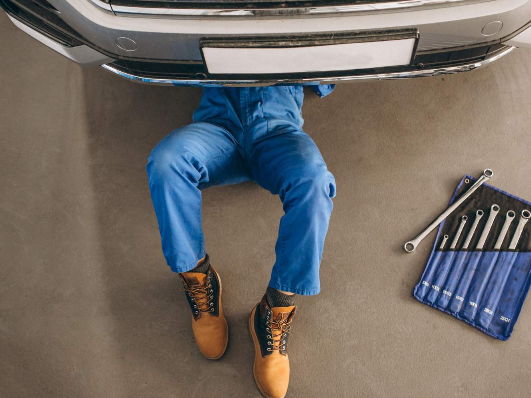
Input: How far into the scene is the license plate holder, counting from the camera?
[A] 4 ft
[B] 9 ft
Output: [A] 4 ft
Input: Bigger in real life: the blank white license plate or the ring spanner at (447, 212)?
[A] the ring spanner
[B] the blank white license plate
Output: [B] the blank white license plate
Input: Please tell me the depth of the blue tool roll as seen from the camera.
[A] 8 ft
[B] 12 ft
[C] 17 ft
[D] 6 ft
Output: [D] 6 ft
Input: What is the distance between the camera and the tan work boot at (206, 311)?
Output: 5 ft
